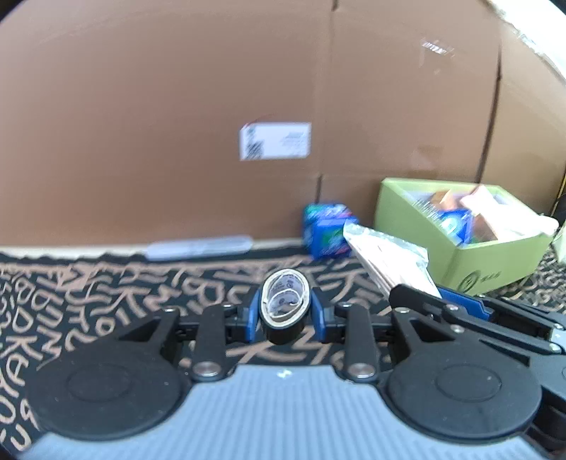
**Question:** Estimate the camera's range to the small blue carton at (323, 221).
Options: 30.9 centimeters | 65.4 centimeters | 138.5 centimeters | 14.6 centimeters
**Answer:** 30.9 centimeters

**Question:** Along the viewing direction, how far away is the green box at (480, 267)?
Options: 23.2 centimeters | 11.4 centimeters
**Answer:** 23.2 centimeters

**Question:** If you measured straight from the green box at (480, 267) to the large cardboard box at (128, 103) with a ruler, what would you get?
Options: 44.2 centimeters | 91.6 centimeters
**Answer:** 44.2 centimeters

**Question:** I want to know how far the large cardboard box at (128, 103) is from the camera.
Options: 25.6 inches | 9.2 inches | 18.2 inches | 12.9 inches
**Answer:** 9.2 inches

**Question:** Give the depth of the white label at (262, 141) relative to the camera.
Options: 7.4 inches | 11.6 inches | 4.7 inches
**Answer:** 11.6 inches

